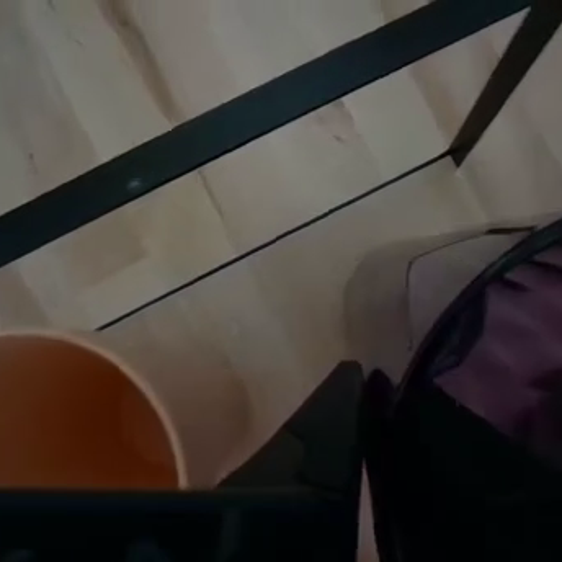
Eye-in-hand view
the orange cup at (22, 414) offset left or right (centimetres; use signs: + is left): 10.6
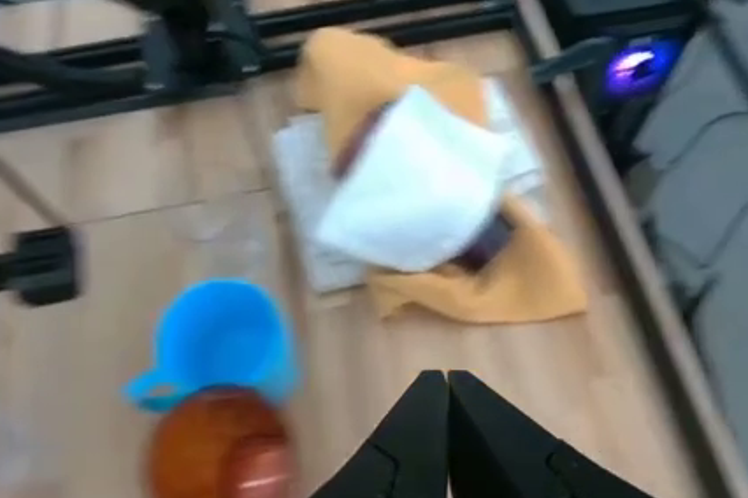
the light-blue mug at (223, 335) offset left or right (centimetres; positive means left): 15.1
